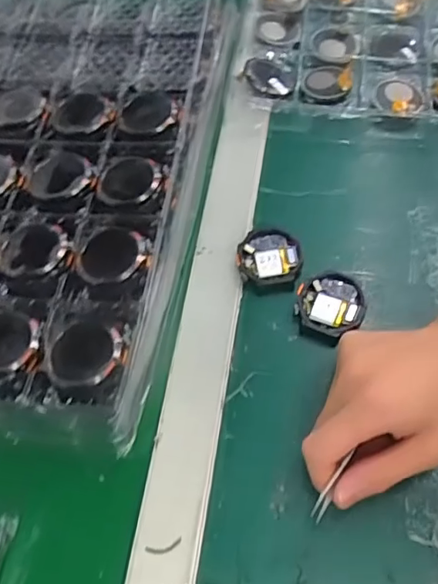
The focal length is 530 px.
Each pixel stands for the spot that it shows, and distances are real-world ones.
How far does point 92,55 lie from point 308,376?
35.4 centimetres

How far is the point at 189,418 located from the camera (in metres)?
0.356

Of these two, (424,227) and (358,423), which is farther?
(424,227)

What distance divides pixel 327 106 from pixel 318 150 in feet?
0.142

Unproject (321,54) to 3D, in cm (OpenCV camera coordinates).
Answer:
(9.8, -22.2, 49.2)

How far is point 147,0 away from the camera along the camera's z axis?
52.4cm

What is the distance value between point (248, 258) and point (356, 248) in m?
0.084

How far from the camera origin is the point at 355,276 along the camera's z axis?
0.386 m

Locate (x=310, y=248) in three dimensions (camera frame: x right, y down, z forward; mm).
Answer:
(71, -34, 401)

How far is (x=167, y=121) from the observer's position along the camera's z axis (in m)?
0.435

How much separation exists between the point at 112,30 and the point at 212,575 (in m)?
0.467

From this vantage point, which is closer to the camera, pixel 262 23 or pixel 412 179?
pixel 412 179

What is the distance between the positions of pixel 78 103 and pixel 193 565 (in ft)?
1.181

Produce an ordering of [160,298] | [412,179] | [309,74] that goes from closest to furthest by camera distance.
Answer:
[160,298] < [412,179] < [309,74]

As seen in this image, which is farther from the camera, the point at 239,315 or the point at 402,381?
the point at 239,315

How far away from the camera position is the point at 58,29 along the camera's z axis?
51.9 centimetres

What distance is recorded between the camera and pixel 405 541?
30.1cm

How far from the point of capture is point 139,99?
0.447 metres

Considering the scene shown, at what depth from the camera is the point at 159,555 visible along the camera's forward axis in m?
0.317

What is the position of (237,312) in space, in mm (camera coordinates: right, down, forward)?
(15, 15, 394)

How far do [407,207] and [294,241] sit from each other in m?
0.097

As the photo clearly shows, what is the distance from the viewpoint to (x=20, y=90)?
478mm

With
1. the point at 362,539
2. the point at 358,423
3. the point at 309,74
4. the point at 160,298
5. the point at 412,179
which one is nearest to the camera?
the point at 358,423
